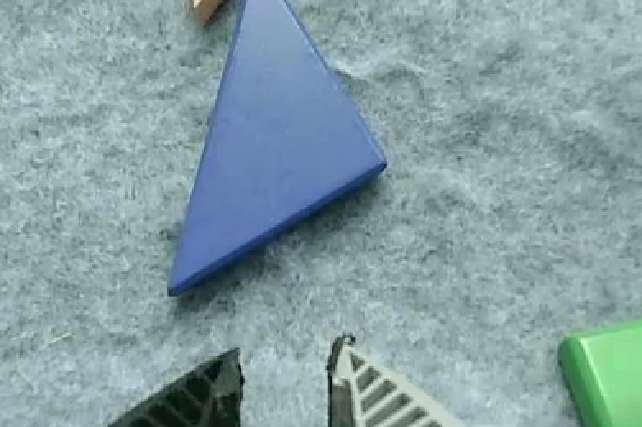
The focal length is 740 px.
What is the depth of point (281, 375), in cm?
13.9
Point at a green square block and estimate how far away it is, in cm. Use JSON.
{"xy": [639, 380], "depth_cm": 12.6}
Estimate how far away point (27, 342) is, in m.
0.143
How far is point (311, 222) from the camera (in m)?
0.143
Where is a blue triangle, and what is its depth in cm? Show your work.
Position in the image: (289, 148)
Edges: (209, 125), (380, 170)
Size in the image = sqrt((380 - 209)^2 + (170 - 125)^2) = 177 px
True size ≈ 3.3 cm
Distance = focal length * true size / size in the image = 740 * 3.3 / 177 = 13.8 cm
